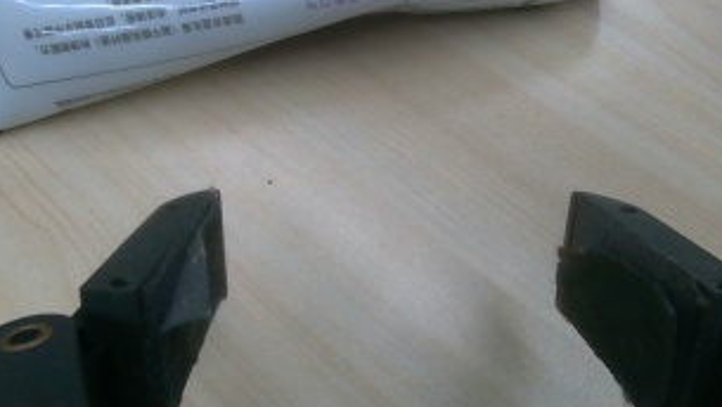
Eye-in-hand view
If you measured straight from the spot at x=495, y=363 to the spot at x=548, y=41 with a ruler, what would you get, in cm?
10.1cm
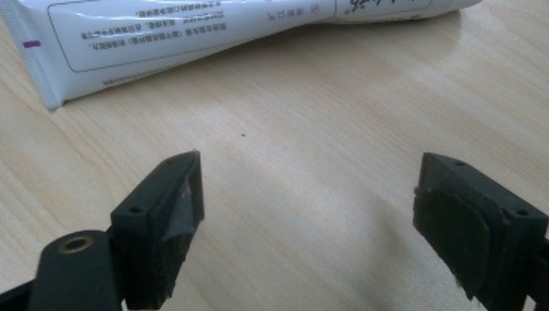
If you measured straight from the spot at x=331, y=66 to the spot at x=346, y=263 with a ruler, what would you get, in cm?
8.6cm
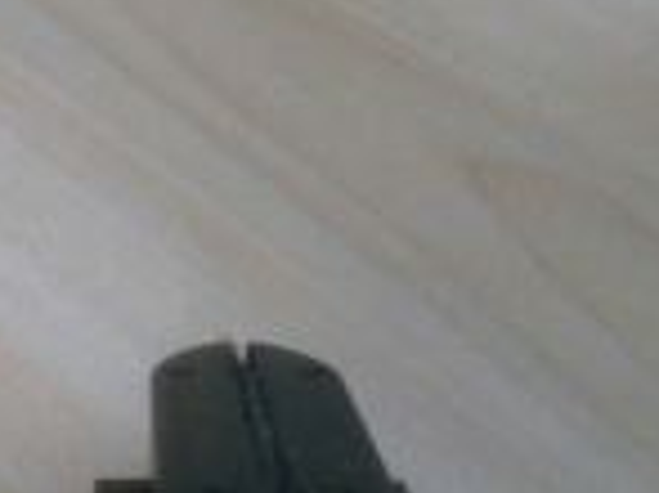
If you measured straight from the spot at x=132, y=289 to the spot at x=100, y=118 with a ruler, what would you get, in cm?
3.0cm
